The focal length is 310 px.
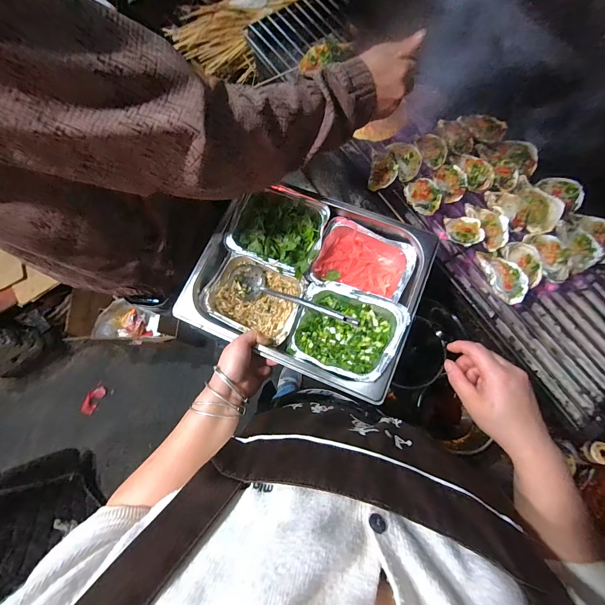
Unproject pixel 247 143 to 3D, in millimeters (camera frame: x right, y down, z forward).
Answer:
(-63, -180, 355)

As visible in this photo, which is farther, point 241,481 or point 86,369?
point 86,369

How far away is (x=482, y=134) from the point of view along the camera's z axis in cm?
58.0

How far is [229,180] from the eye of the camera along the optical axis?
0.378 m

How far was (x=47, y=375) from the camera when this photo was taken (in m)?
1.495

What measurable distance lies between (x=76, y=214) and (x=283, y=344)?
12.15 inches

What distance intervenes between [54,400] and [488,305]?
1805 millimetres

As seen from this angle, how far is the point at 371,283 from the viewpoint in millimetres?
498

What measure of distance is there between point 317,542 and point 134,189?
37.2 centimetres

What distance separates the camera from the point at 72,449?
4.364ft

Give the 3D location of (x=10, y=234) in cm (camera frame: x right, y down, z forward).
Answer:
(-34.3, -8.0, 36.8)

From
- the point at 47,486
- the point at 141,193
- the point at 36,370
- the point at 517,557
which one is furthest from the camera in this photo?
the point at 36,370

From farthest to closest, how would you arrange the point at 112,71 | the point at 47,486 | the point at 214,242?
the point at 47,486 → the point at 214,242 → the point at 112,71

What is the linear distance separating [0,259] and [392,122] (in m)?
1.391

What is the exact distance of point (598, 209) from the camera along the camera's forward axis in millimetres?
683

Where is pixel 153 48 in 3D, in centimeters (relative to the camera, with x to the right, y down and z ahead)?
(-13.1, -22.3, 27.5)

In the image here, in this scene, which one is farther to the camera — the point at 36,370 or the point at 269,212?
the point at 36,370

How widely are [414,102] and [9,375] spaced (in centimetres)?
187.2

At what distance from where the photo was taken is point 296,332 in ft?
1.545

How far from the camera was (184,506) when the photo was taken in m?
0.190

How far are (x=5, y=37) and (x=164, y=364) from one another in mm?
1448

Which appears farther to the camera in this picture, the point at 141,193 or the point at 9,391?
the point at 9,391

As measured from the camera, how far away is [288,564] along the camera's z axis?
162 millimetres
